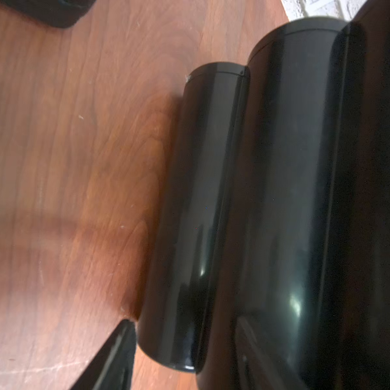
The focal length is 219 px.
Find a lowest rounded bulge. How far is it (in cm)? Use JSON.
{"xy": [184, 202], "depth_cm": 13.4}
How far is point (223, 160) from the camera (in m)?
0.134
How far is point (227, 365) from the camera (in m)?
0.092
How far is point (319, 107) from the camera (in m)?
0.105
